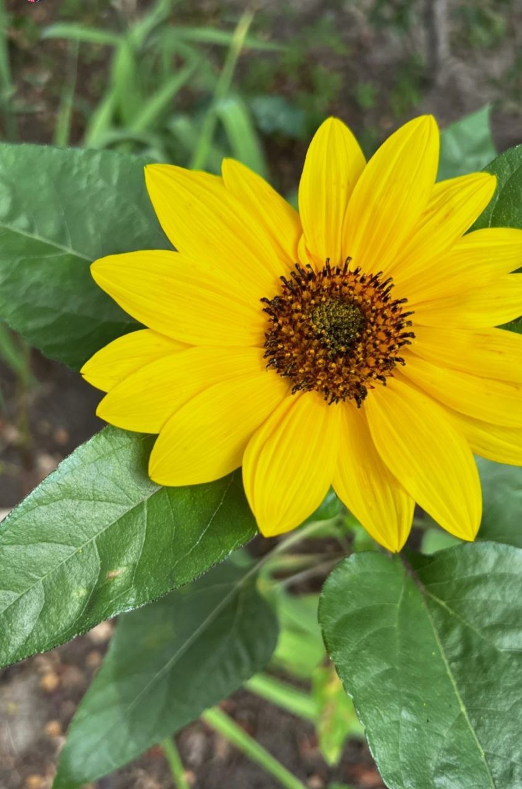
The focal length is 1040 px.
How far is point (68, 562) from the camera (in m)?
0.257
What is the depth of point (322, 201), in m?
0.269
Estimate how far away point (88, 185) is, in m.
0.284
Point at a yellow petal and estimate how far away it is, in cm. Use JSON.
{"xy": [183, 298], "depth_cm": 26.5}
